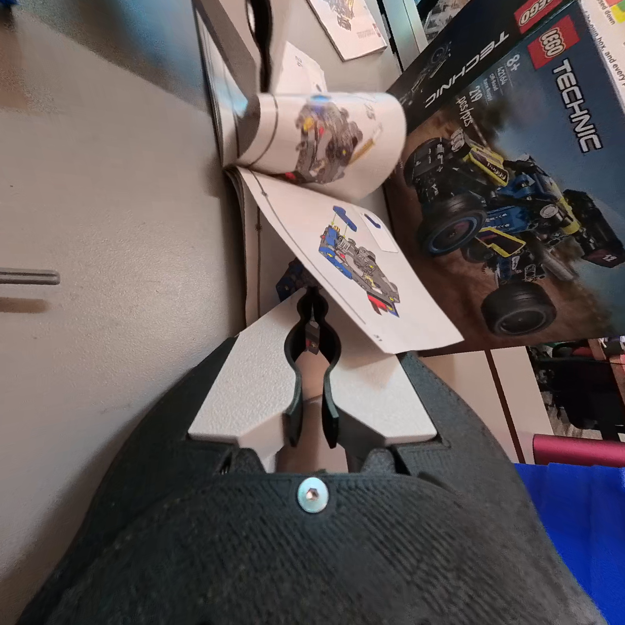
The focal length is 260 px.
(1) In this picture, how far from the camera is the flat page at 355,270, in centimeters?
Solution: Approximately 12.2 centimeters.
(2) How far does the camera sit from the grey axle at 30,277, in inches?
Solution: Around 3.0 inches.
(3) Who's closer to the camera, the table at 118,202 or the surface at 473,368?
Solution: The table at 118,202 is closest.
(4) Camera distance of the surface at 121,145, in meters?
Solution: Maybe 0.115 meters.
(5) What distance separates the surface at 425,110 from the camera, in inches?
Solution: It's about 8.6 inches away.
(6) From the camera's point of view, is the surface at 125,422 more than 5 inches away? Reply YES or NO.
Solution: NO
